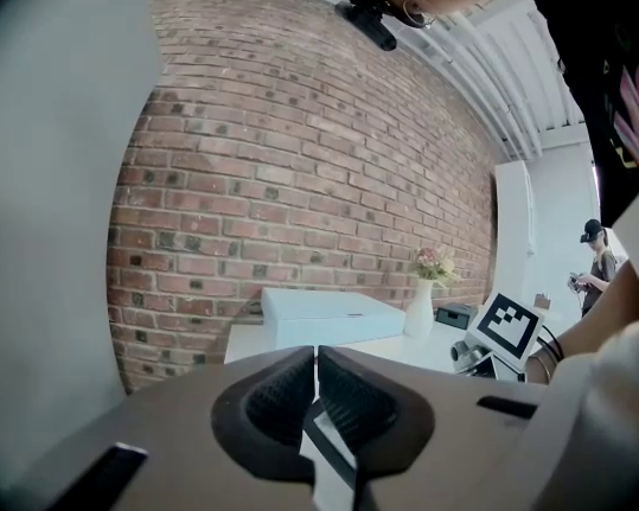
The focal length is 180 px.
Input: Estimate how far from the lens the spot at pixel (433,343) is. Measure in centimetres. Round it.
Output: 54 cm.
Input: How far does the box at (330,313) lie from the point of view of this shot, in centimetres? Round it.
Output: 36 cm.
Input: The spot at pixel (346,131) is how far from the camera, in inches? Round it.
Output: 25 in.
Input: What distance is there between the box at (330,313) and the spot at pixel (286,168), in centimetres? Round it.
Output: 46 cm.
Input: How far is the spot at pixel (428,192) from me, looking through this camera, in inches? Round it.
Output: 33 in.
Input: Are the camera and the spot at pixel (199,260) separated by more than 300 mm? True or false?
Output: True.
